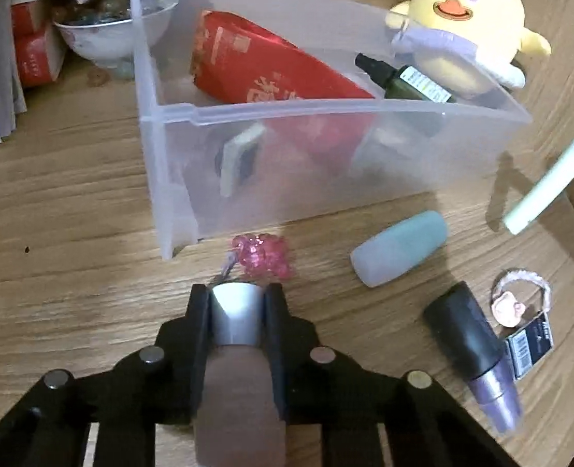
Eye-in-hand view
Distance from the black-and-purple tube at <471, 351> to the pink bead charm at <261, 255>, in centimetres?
They're about 11.1 cm apart.
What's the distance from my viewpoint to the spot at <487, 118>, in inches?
Roughly 5.8 in.
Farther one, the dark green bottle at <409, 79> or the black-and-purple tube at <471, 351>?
The dark green bottle is the more distant one.
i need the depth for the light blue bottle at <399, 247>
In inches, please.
It's roughly 6.1 in from the lens.
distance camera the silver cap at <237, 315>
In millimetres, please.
The depth is 110 mm.
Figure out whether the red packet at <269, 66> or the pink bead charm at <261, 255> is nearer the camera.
The pink bead charm sits closer.
